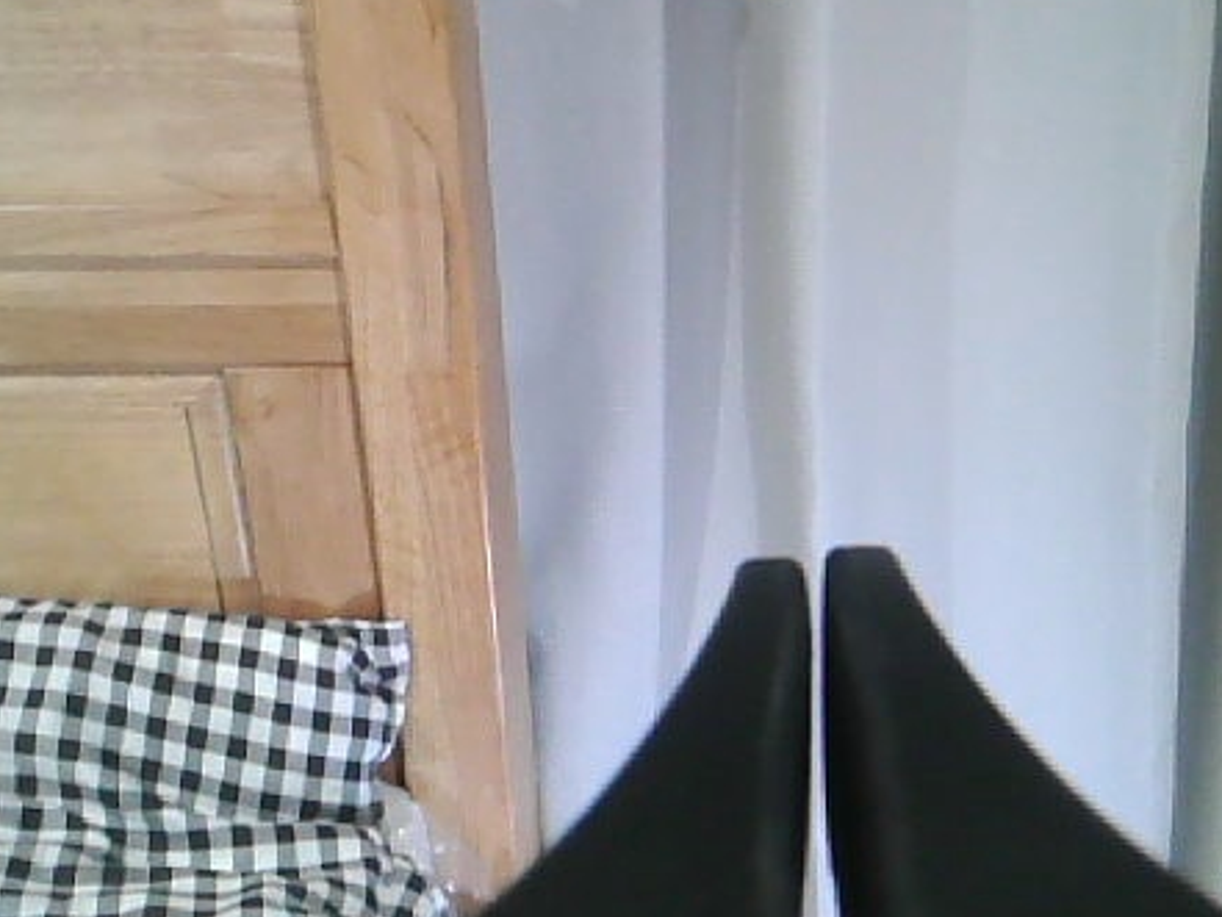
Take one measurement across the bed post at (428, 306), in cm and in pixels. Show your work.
Actual size ≈ 7.3 cm
Edge pixels: (347, 316), (498, 298)
Size in pixels = √((498 − 347)² + (316 − 298)²) = 152 px
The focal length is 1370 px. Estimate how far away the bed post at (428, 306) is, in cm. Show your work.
Distance = focal length × actual size ÷ size in pixels = 1370 × 7.3 ÷ 152 = 65.8 cm
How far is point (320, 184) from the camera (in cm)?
65.1
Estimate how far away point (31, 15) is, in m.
0.623
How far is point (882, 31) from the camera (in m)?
0.735
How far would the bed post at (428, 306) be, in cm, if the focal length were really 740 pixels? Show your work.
Distance = focal length × actual size ÷ size in pixels = 740 × 7.3 ÷ 152 = 35.5 cm
